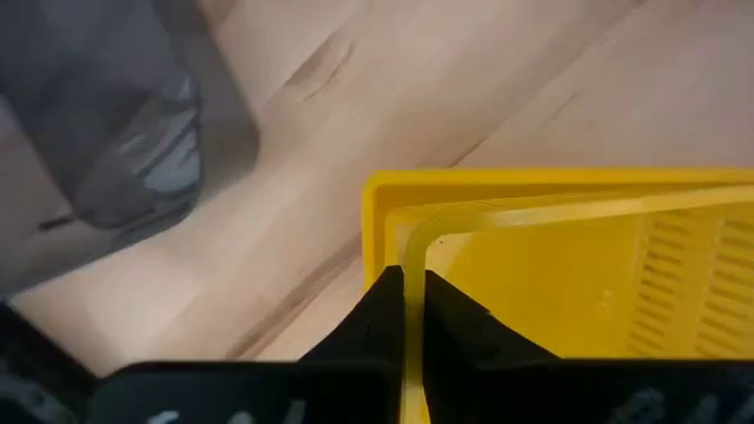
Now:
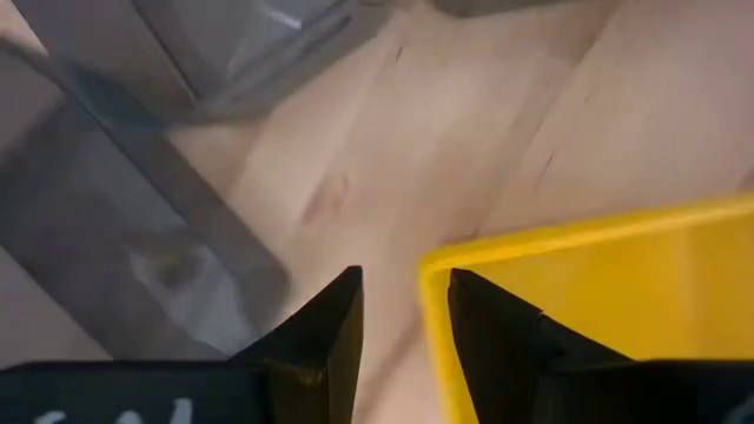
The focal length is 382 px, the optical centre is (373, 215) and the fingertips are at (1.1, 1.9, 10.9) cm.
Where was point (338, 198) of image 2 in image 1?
[337, 67]
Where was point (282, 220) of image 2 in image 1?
[269, 75]
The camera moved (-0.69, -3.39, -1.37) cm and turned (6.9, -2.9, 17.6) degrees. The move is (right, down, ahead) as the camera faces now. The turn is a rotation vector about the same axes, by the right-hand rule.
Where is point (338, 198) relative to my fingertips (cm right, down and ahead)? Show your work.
Same point in image 1: (337, 67)
Lens distortion: small
Without the rotation = (337, 67) rotated by (-6.9, 2.9, -17.6) degrees = (323, 132)
Shift in y = 132 - 198 = -66 px
Pixels from centre = 132 - 215 = -83 px
Depth = (focal length · move down - pixels from centre · move ahead) / shift = (382 · (-3.39) - (-83) · (-1.37)) / (-66) = (-1294.98 - 113.71) / (-66) = -1408.69 / (-66) = 21.3 cm
Right of the camera = (x - centre x) · depth / focal length = (338 - 373) · 21.3 / 382 = -2.0 cm
Down from the camera = (y - centre y) · depth / focal length = (198 - 215) · 21.3 / 382 = -0.9 cm
Offset = (right, down, depth) - fingertips = (-2.0, -0.9, 21.3) - (1.1, 1.9, 10.9) = (-3.1, -2.8, 10.4) cm
Would closing now pinch that exact spot? no
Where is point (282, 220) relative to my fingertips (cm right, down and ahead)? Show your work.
Same point in image 1: (269, 75)
Lens distortion: small
Without the rotation = (269, 75) rotated by (-6.9, 2.9, -17.6) degrees = (263, 159)
Shift in y = 159 - 220 = -61 px
Pixels from centre = 159 - 215 = -56 px
Depth = (focal length · move down - pixels from centre · move ahead) / shift = (382 · (-3.39) - (-56) · (-1.37)) / (-61) = (-1294.98 - 76.72) / (-61) = -1371.7 / (-61) = 22.5 cm
Right of the camera = (x - centre x) · depth / focal length = (282 - 373) · 22.5 / 382 = -5.4 cm
Down from the camera = (y - centre y) · depth / focal length = (220 - 215) · 22.5 / 382 = 0.3 cm
Offset = (right, down, depth) - fingertips = (-5.4, 0.3, 22.5) - (1.1, 1.9, 10.9) = (-6.5, -1.6, 11.6) cm
Would closing now pinch that exact spot? no
